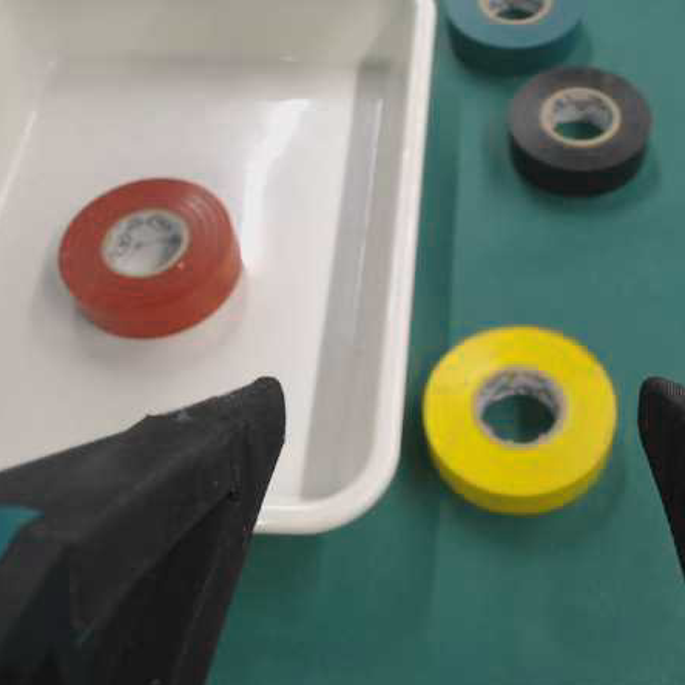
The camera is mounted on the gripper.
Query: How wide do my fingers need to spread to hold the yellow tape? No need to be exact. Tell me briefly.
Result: It measures about 74mm.
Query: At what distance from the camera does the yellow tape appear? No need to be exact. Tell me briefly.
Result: I'd say 366mm.
